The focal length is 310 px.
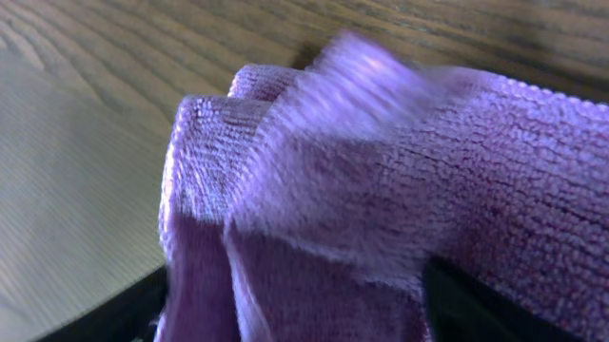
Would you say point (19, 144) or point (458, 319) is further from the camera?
point (19, 144)

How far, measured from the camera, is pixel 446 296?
80 mm

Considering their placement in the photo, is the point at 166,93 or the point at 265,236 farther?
the point at 166,93

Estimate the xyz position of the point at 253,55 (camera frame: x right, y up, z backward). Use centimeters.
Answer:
(-2.4, 5.7, -15.2)

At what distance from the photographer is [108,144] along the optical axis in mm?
199

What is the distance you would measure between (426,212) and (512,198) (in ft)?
0.074

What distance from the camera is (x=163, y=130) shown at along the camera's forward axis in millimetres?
178

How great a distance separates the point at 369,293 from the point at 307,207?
1.29 inches

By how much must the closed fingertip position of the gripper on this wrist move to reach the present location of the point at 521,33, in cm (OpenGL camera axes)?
(7.7, 8.2, -1.2)

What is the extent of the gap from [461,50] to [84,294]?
0.265 meters

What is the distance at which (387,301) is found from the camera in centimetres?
9.5

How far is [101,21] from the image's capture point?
20.2 cm

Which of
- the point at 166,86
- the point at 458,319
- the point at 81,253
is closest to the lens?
the point at 458,319

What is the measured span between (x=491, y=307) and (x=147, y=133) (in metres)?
0.185

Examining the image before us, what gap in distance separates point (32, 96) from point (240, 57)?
196 mm

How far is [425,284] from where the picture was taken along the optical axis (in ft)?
0.308

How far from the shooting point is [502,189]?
85mm

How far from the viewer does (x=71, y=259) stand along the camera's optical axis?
8.57 inches

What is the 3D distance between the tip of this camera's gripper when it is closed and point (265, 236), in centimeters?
1.8

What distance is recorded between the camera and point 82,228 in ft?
0.695

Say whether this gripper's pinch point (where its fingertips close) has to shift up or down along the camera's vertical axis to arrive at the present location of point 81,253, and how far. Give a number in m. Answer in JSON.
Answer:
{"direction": "down", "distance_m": 0.023}

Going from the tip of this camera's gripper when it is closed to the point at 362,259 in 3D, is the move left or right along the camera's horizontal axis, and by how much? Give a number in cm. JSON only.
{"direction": "right", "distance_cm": 1.8}

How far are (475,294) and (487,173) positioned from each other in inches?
1.37

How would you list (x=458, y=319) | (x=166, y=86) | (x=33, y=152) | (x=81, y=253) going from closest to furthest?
(x=458, y=319)
(x=166, y=86)
(x=81, y=253)
(x=33, y=152)

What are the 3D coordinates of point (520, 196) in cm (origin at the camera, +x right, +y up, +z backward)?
(6.0, -0.7, -8.3)

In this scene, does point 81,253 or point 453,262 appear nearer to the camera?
point 453,262

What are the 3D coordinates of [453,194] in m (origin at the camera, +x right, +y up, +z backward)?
(0.044, -0.007, -0.089)
